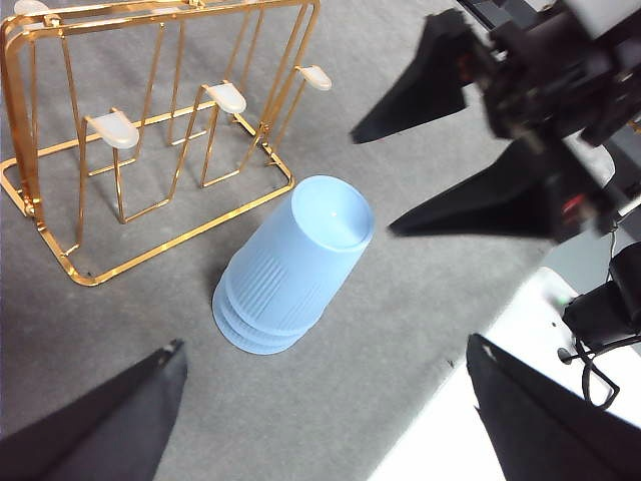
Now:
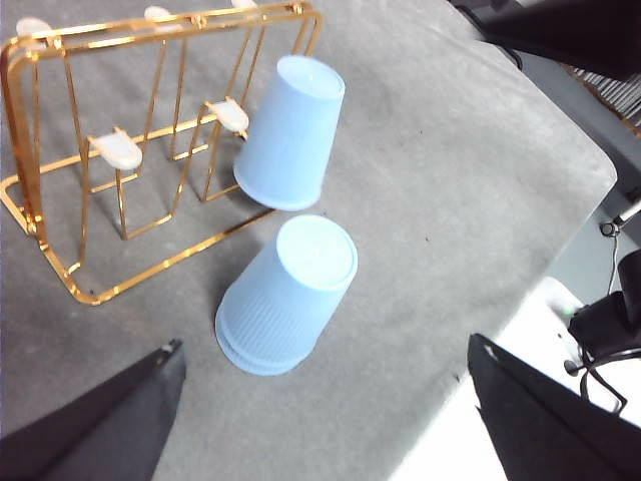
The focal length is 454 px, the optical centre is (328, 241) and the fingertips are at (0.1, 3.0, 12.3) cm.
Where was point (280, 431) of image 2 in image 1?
[275, 412]
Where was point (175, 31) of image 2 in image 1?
[173, 13]
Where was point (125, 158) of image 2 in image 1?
[123, 138]
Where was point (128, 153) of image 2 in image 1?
[126, 133]
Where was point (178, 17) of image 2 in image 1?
[176, 0]
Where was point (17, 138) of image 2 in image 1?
[15, 121]
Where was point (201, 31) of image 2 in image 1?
[199, 14]
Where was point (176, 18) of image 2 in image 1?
[174, 1]
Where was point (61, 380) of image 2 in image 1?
[59, 358]
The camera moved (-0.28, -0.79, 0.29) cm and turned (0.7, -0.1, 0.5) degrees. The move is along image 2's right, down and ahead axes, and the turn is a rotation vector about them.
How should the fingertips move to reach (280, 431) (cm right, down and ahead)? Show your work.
Same point in image 1: (275, 412)
Lens distortion: small
Corrected for the turn = (275, 412) rotated by (-0.7, 0.1, -0.5) degrees = (277, 419)
Disparity in y = 419 - 431 = -12 px
Pixels from centre = 419 - 241 = 178 px
Depth = (focal length × move down - pixels from centre × move ahead) / disparity = (454 × (-0.79) - 178 × 0.29) / (-12) = (-358.66 - 51.62) / (-12) = -410.28 / (-12) = 34.2 cm
Right of the camera = (x - centre x) × depth / focal length = (280 - 328) × 34.2 / 454 = -3.6 cm
Down from the camera = (y - centre y) × depth / focal length = (431 - 241) × 34.2 / 454 = 14.3 cm
Offset = (right, down, depth) - fingertips = (-3.6, 14.3, 34.2) - (0.1, 3.0, 12.3) = (-3.7, 11.3, 21.9) cm
Would closing now pinch that exact spot? no
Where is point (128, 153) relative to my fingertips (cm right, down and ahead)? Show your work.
Same point in image 1: (126, 133)
Lens distortion: small, but the point shifts too little to triangulate reliably
Depth by eye ≈ 25.2 cm
Right of the camera = (x - centre x) × depth / focal length = (128 - 328) × 25.2 / 454 = -11.1 cm
Down from the camera = (y - centre y) × depth / focal length = (153 - 241) × 25.2 / 454 = -4.9 cm
Offset = (right, down, depth) - fingertips = (-11.1, -4.9, 25.2) - (0.1, 3.0, 12.3) = (-11.2, -7.9, 12.9) cm
Would closing now pinch that exact spot? no
